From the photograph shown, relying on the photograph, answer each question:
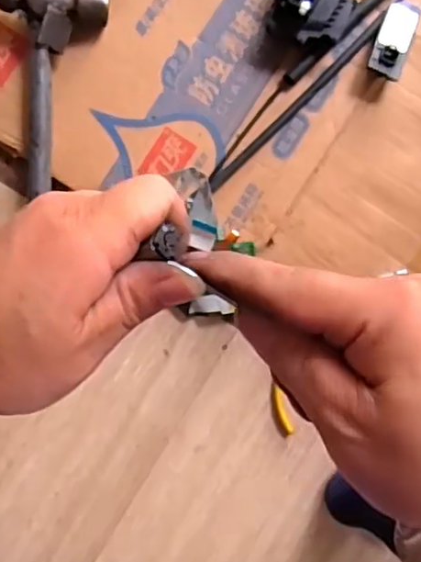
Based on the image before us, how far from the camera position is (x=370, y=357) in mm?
205

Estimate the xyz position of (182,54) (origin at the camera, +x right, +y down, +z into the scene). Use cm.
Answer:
(-3.2, -25.8, 73.0)

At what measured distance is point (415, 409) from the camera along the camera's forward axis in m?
0.194

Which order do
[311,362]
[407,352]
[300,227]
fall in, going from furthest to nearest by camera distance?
1. [300,227]
2. [311,362]
3. [407,352]

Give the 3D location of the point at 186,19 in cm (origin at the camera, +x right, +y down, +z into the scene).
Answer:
(-2.7, -29.8, 73.1)

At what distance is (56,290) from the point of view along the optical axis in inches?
8.68

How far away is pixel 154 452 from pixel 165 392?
0.236 feet

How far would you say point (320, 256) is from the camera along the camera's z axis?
72.0 centimetres

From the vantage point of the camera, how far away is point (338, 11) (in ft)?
2.257

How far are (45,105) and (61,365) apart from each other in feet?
1.743

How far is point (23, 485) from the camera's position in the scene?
73.0cm

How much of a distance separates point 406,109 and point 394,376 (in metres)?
0.598

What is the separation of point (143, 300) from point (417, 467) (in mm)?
110

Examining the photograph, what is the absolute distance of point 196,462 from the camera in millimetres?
738

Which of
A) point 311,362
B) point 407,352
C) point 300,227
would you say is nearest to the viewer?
point 407,352

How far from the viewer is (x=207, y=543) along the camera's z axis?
29.19 inches

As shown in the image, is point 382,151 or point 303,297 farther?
point 382,151

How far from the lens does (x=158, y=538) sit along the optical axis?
746 mm

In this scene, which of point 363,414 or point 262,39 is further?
point 262,39

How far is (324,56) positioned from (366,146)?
0.371 ft

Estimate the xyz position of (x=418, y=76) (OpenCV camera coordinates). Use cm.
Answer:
(23.6, -23.1, 72.3)

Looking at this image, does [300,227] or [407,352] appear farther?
[300,227]

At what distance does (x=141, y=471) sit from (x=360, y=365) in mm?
585
